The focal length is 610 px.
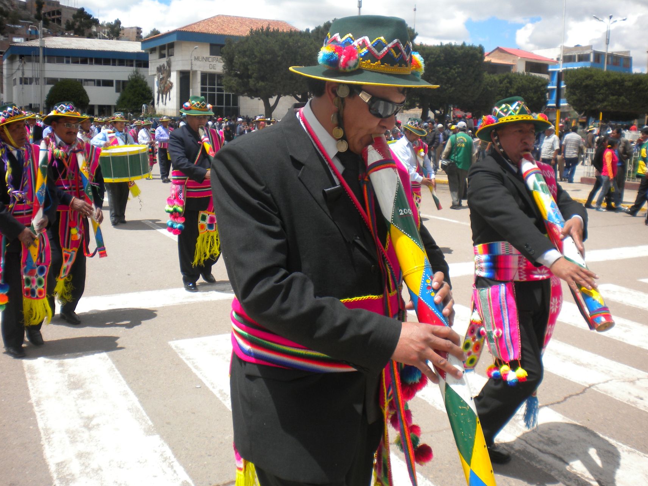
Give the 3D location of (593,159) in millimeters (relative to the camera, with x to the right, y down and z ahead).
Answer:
(6444, -2002, 14558)

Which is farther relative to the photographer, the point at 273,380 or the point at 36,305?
the point at 36,305

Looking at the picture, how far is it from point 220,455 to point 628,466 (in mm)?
2390

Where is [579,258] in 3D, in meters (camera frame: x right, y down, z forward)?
(1.23, 0.07, 2.94)

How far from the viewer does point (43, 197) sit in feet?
17.4

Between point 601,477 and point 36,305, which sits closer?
point 601,477

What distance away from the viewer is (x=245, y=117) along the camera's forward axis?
190 feet

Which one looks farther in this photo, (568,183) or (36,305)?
(568,183)

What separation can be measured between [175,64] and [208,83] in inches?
171

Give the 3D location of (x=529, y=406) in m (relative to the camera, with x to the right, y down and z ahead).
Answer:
(1.22, 0.97, 3.63)

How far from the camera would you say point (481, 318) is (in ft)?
11.6

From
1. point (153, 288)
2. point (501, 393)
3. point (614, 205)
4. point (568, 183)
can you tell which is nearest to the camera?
point (501, 393)

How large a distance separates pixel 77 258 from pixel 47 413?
2176mm

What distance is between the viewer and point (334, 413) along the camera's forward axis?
193 centimetres

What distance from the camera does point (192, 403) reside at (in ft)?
14.0

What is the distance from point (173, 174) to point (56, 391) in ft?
12.4

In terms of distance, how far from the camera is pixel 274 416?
189 cm

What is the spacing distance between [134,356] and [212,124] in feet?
102

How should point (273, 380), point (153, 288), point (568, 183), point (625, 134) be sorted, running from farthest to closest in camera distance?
point (625, 134) > point (568, 183) > point (153, 288) > point (273, 380)

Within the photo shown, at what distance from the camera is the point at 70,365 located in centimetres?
493

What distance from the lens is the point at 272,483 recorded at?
197 cm

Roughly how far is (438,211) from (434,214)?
543 millimetres

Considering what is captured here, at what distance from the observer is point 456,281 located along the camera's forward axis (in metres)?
7.72
